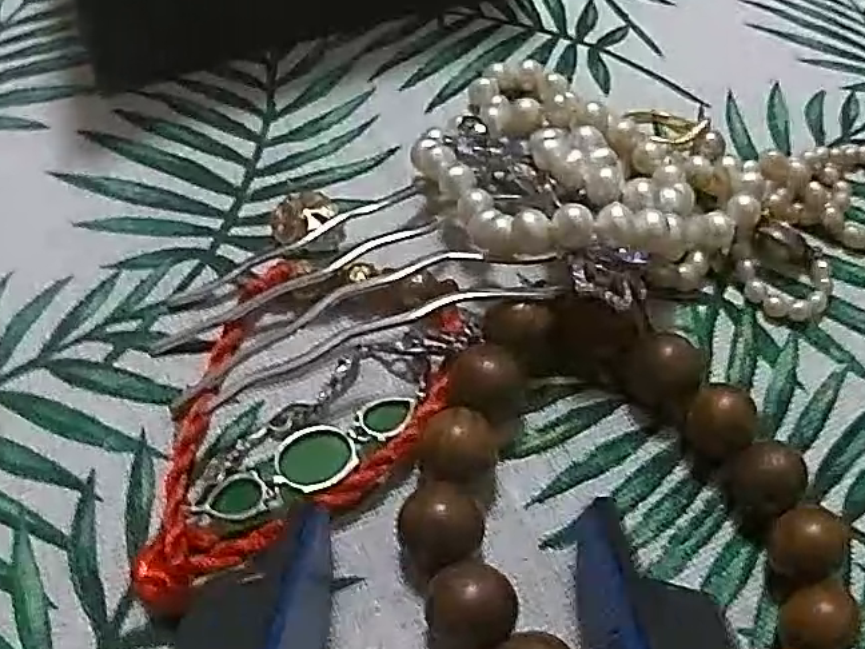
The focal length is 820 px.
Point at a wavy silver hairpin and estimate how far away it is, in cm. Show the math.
Pixel: (194, 297)
Edges: (159, 312), (417, 185)
Size in the image = sqrt((417 - 159)**2 + (312 - 185)**2) = 288 px
Real size ~ 6.0 cm
Depth = focal length * real size / size in the image = 820 * 6.0 / 288 = 17.1 cm
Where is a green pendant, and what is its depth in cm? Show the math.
Pixel: (313, 460)
Edges: (279, 480), (349, 438)
Size in the image = sqrt((349 - 279)**2 + (480 - 438)**2) = 82 px
Real size ~ 1.4 cm
Depth = focal length * real size / size in the image = 820 * 1.4 / 82 = 14.0 cm
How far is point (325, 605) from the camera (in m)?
0.12
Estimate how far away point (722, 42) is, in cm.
22.8
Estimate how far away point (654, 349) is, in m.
0.14
